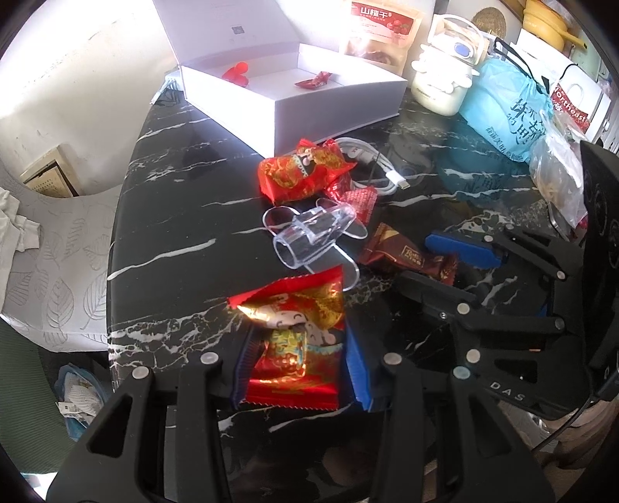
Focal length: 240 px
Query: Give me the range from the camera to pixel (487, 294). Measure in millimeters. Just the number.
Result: 147
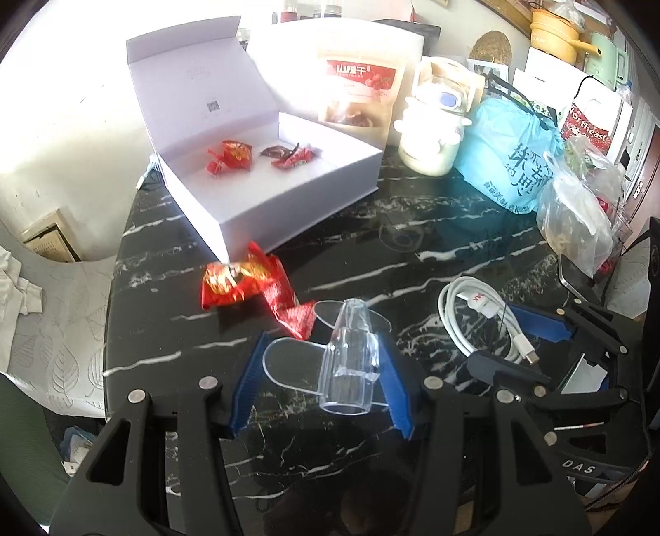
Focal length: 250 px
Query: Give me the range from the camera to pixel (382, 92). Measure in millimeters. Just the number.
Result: 327
